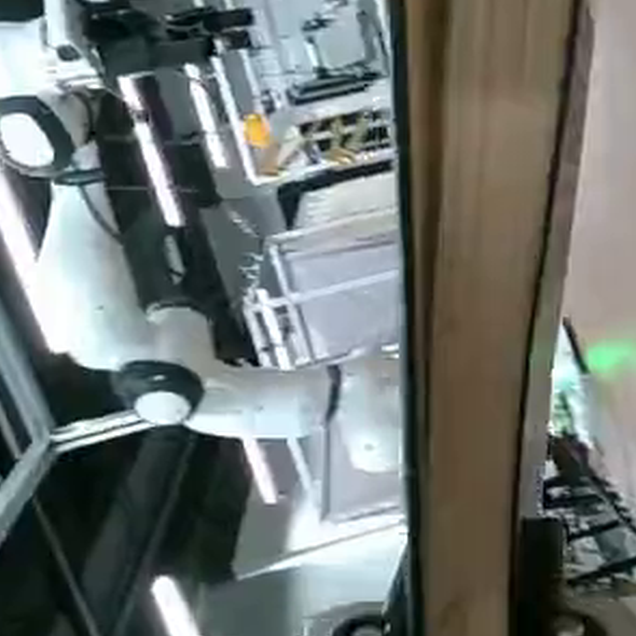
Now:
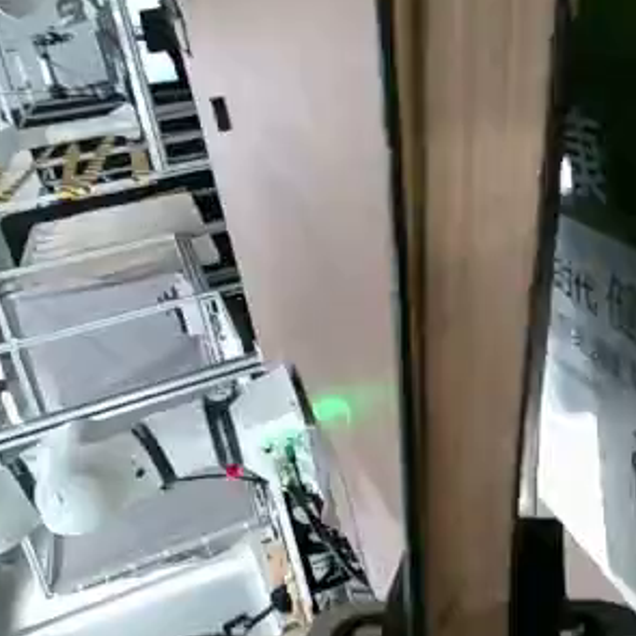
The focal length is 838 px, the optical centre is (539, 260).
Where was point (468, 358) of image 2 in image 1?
moved
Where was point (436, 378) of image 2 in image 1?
moved
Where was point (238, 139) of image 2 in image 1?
hidden
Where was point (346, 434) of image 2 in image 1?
[632, 382]
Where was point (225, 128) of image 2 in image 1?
hidden
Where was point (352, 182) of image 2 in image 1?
out of view
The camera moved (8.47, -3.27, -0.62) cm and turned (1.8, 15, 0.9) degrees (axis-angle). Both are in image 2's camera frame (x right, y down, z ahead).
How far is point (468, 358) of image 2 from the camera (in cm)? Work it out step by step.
Same point in image 1: it moved, so can't triangulate
Estimated depth: about 9.4 cm
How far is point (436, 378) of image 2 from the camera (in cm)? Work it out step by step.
Same point in image 1: it moved, so can't triangulate
Estimated depth: about 9.4 cm
